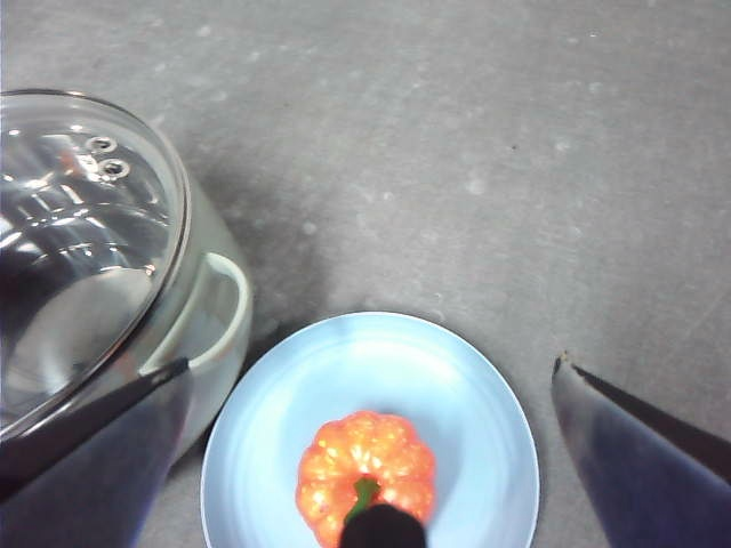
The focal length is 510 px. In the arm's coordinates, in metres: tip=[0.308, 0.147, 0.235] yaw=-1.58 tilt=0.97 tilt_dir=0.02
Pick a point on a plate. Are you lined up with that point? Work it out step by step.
Plate: at (457, 378)
Going straight down, the gripper lands at: (387, 500)
Error right in the image ≈ 0.047 m
Error up in the image ≈ 0.083 m
Image right, in the arm's axes = (cos(yaw), sin(yaw)) = (cos(-1.58), sin(-1.58)) = (-0.009, -1.000)
Image up, in the arm's axes = (-sin(yaw), cos(yaw)) = (1.000, -0.009)
Move = error right × image right + error up × image up = 0.047 × (-0.009, -1.000) + 0.083 × (1.000, -0.009) = (0.083, -0.048) m
Target = tip + move = (0.308, 0.147) + (0.083, -0.048) = (0.391, 0.099) m
Length of the move = √(0.083² + (-0.048)²) = 0.096 m
Lined up (within 0.02 m)? 0.096 ≥ 0.02, so no
